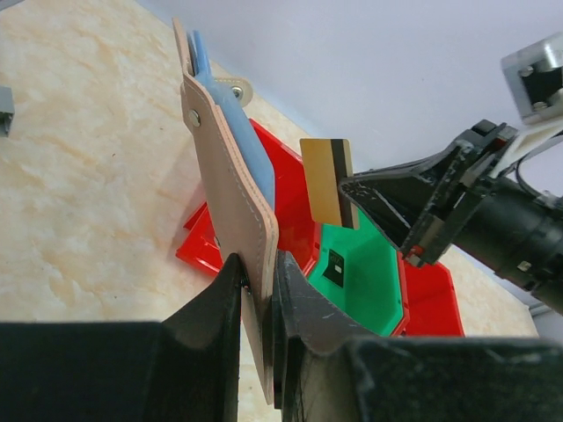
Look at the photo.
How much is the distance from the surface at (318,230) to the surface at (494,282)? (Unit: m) That's roughly 0.65 m.
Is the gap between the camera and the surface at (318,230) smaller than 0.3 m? Nope.
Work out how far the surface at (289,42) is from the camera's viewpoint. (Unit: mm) 601 mm from the camera.
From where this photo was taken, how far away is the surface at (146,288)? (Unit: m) About 0.33 m.
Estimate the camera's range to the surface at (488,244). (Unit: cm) About 24 cm.
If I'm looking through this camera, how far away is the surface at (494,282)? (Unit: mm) About 862 mm from the camera.
